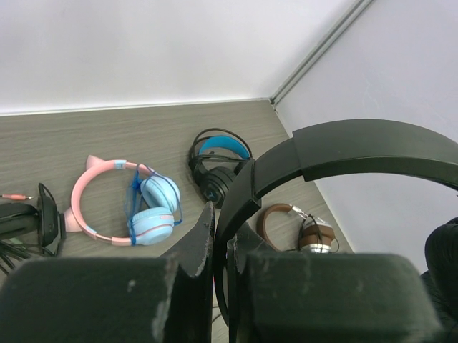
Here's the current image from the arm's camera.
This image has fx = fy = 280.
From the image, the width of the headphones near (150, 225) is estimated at 22.9 centimeters.
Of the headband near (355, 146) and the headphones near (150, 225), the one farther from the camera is the headphones.
